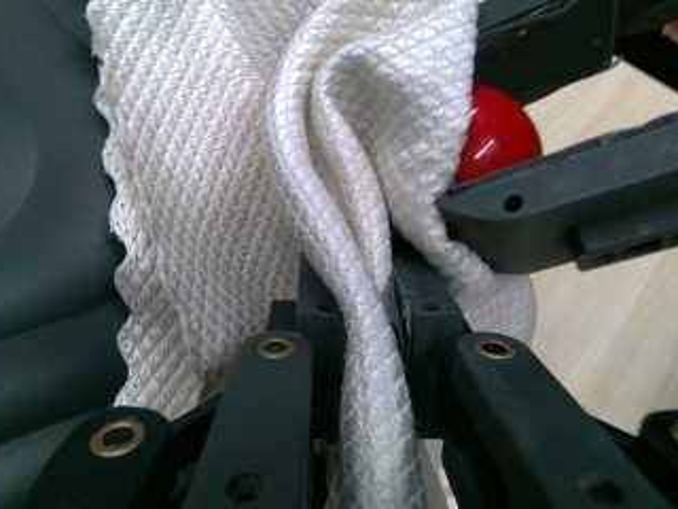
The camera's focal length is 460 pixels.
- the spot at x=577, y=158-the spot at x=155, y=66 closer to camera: the spot at x=577, y=158
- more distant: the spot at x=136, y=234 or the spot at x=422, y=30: the spot at x=136, y=234
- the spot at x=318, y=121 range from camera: 0.085 m
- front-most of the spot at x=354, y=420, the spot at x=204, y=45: the spot at x=354, y=420
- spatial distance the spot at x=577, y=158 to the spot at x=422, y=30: 0.031 m
